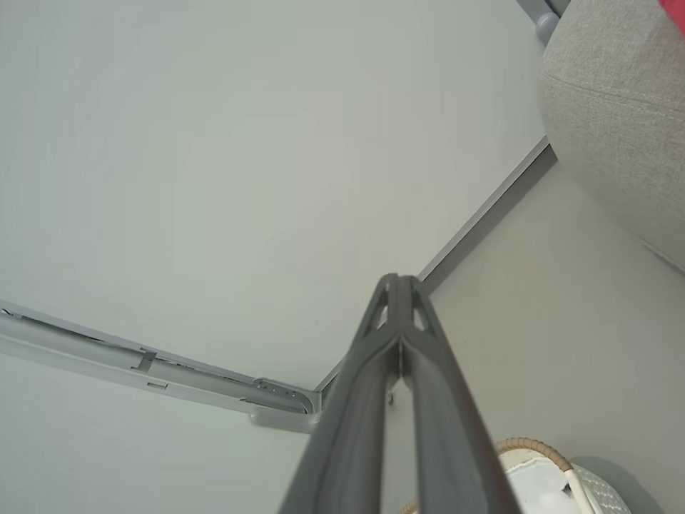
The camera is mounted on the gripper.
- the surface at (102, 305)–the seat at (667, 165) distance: 896 millimetres.
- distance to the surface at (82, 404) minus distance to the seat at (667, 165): 457 millimetres.
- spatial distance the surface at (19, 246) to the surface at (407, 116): 715 millimetres.
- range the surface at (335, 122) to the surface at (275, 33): 149 millimetres.
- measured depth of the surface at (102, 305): 753 millimetres.
